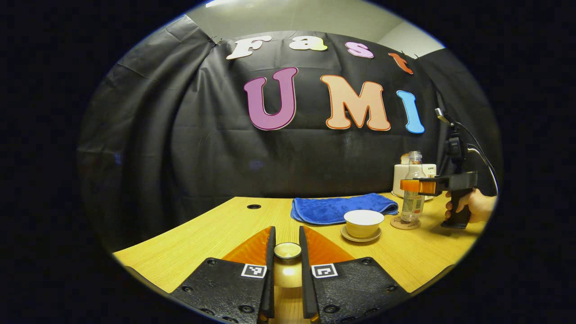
point (378, 184) depth estimate: 23 inches
point (314, 71) camera distance: 22 inches
point (366, 215) depth value: 10 inches
point (396, 149) distance to camera: 22 inches
camera-to-point (176, 196) distance: 20 inches
